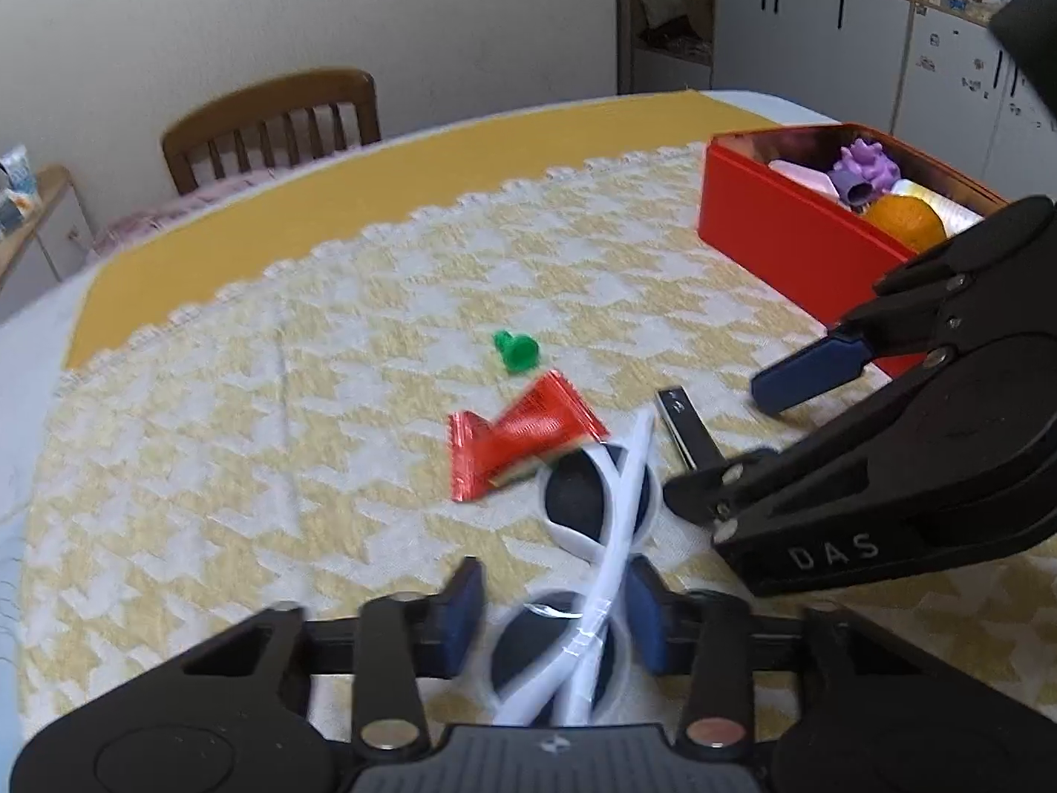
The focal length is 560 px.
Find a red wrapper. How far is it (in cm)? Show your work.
Pixel: (548, 420)
Edge pixels: (451, 462), (583, 400)
Apparent span = sqrt((583 - 451)**2 + (462 - 400)**2) = 146 px
Real span ~ 5.3 cm
Distance = focal length * real span / apparent span = 560 * 5.3 / 146 = 20.3 cm
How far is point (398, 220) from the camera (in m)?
0.35
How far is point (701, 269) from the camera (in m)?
0.30
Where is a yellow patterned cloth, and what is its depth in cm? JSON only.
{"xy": [260, 450], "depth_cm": 21.9}
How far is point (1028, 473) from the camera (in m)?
0.07
